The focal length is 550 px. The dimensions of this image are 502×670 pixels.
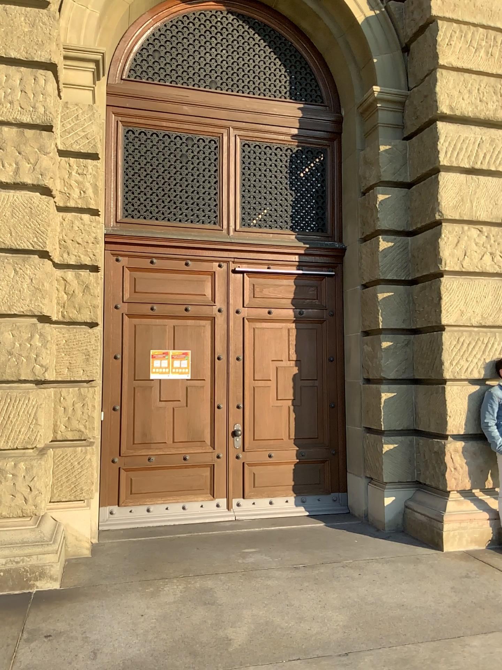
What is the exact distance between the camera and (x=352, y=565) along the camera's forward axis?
14.6ft

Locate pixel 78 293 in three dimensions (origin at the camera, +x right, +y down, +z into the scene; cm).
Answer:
(-153, -31, 496)

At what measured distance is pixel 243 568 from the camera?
4.38 m

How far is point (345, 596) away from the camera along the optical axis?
381 cm

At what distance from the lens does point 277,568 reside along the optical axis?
4383 mm

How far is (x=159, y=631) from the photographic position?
10.9 feet

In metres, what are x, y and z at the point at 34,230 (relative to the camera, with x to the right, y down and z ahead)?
(-1.75, -0.79, 4.49)

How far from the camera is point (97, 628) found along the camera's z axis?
11.0 ft

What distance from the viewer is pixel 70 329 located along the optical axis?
487 centimetres

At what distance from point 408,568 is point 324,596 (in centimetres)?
95

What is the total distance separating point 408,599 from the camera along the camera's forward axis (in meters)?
3.76

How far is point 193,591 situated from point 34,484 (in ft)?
4.94

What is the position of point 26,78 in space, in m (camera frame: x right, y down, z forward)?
(-1.83, -2.03, 4.53)

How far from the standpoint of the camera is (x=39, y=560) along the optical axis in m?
4.01
